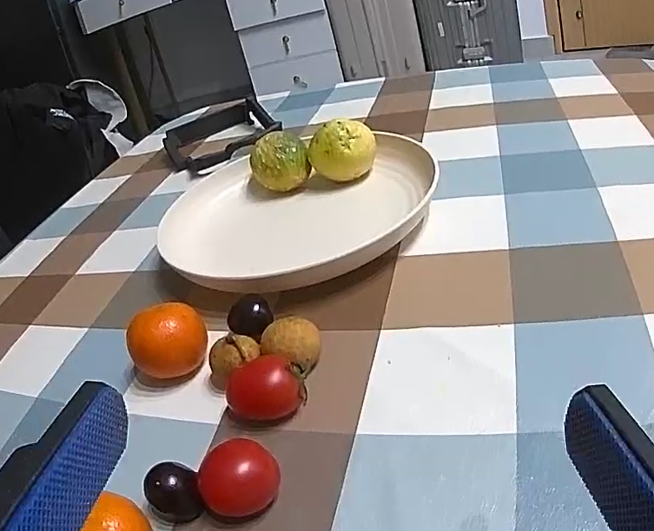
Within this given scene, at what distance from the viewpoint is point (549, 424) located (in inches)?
7.44

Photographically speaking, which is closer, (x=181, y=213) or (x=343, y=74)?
(x=181, y=213)

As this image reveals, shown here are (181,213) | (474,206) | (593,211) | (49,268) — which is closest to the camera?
(593,211)

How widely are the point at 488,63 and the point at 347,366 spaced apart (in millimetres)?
1711

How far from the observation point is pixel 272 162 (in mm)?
390

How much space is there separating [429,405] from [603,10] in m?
2.39

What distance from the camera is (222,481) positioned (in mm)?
177

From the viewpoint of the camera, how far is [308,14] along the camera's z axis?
5.654 feet

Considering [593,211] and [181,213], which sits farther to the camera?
[181,213]

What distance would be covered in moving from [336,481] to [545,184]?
9.70 inches

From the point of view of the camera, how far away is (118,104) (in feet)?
3.71

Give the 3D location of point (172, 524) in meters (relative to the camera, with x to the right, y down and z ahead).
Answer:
(-0.063, 0.104, 0.191)

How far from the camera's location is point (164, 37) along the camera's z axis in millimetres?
2249

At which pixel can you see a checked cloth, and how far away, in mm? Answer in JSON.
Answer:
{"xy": [583, 252], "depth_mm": 269}

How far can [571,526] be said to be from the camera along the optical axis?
15.1cm

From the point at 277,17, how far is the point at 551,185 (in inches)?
65.61

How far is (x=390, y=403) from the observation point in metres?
0.22

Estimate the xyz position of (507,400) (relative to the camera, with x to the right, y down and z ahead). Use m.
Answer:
(0.073, 0.056, 0.205)
